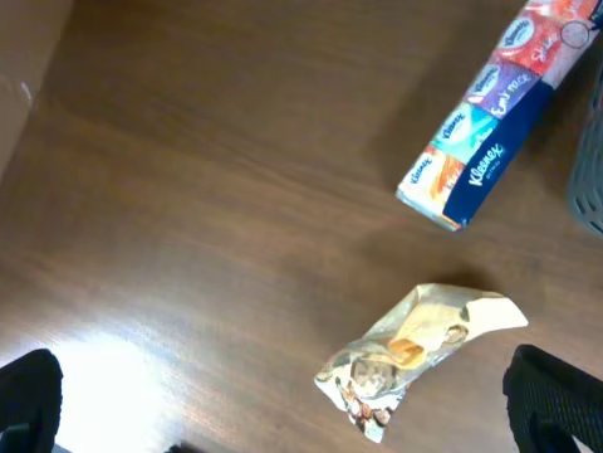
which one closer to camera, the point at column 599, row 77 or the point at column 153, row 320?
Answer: The closer one is the point at column 599, row 77.
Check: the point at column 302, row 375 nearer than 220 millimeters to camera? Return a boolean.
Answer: false
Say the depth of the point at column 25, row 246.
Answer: That's 522 millimeters.
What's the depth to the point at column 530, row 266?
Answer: Close to 416 millimeters.
